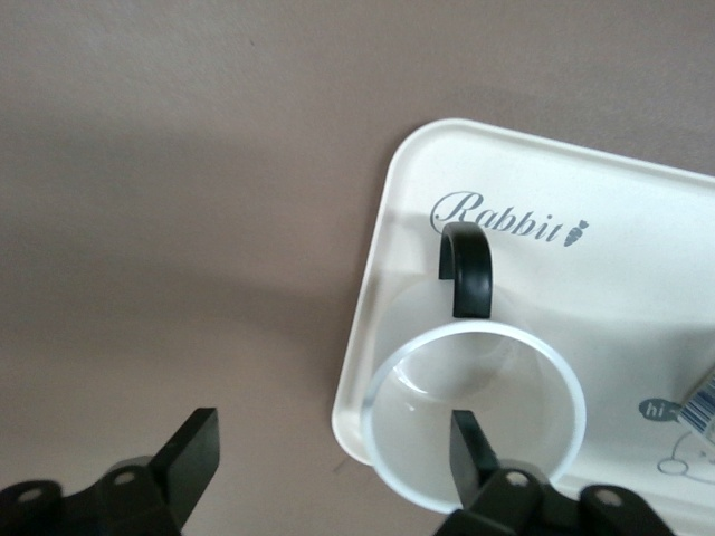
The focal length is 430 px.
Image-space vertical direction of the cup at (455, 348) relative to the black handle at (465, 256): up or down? Down
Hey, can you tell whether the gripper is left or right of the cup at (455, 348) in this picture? Left
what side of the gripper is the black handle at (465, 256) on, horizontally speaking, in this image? Right
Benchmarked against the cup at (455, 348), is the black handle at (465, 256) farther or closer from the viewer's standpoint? Closer
